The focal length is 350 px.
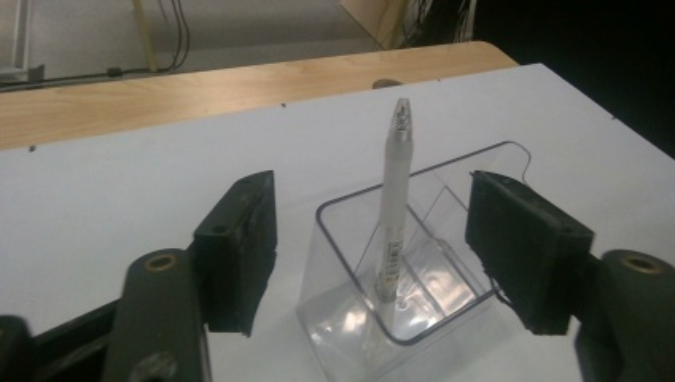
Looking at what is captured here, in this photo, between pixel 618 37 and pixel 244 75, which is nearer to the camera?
pixel 244 75

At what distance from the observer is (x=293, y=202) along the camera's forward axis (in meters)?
0.266

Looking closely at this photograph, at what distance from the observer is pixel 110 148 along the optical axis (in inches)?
10.59

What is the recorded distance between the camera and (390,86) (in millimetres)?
428

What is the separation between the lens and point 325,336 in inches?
8.02

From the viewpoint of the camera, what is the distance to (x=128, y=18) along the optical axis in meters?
1.640

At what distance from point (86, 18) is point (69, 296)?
1916 millimetres

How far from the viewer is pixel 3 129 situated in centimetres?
28.8

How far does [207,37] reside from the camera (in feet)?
5.222

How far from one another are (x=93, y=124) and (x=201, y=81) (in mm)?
113

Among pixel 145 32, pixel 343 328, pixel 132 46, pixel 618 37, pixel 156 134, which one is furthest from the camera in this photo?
pixel 132 46

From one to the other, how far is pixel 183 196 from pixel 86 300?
87 millimetres

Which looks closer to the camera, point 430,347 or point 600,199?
point 430,347

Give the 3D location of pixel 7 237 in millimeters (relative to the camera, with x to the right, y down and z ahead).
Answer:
(-203, 29, 211)

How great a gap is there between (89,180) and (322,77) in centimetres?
26.8

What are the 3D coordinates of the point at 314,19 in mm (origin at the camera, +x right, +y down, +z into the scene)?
(-127, -940, 1888)

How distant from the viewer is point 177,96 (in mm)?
351
